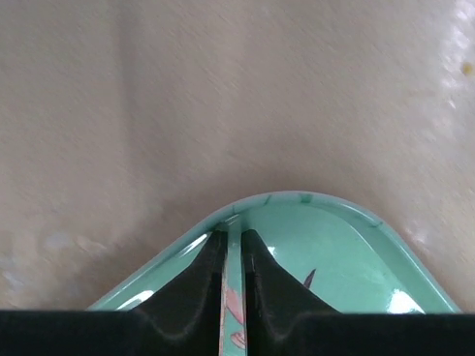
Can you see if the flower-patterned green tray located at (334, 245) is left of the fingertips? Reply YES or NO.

NO

